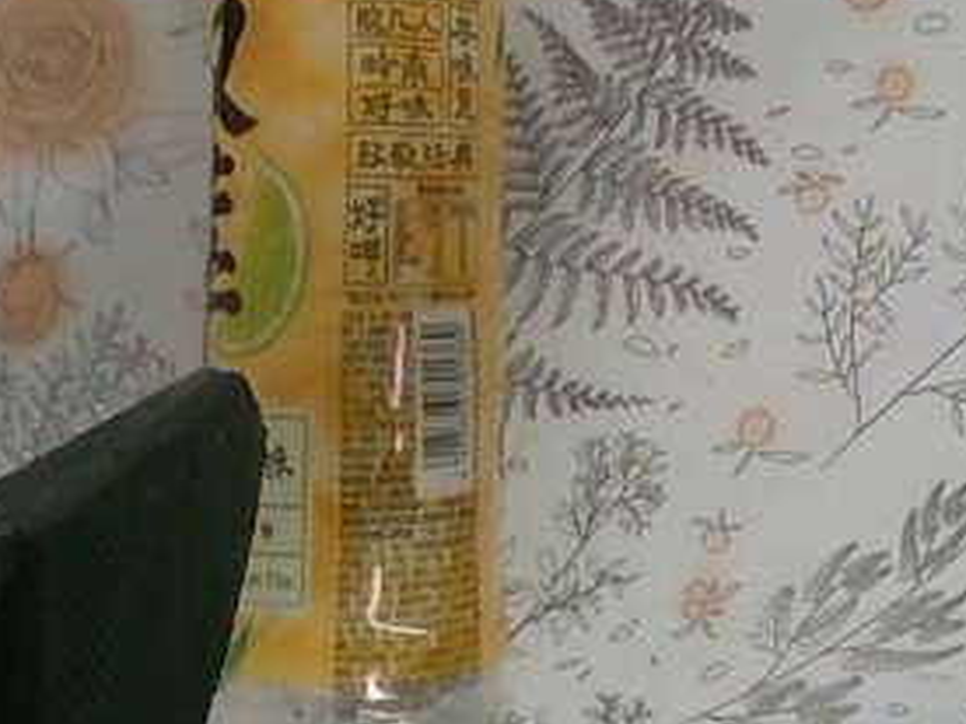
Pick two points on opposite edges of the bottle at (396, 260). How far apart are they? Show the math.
Actual span ≈ 5.6 cm
Opposite edges: (211, 260), (498, 260)
Span in pixels = 498 − 211 = 287 px
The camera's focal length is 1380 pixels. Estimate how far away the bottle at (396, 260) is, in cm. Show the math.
Distance from the camera = focal length × actual span / span in pixels = 1380 × 5.6 / 287 = 26.9 cm
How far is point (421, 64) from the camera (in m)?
0.27
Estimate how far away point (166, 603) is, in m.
0.11
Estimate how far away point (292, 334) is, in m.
0.26
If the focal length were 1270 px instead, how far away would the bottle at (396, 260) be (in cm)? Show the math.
Distance from the camera = focal length × actual span / span in pixels = 1270 × 5.6 / 287 = 24.8 cm
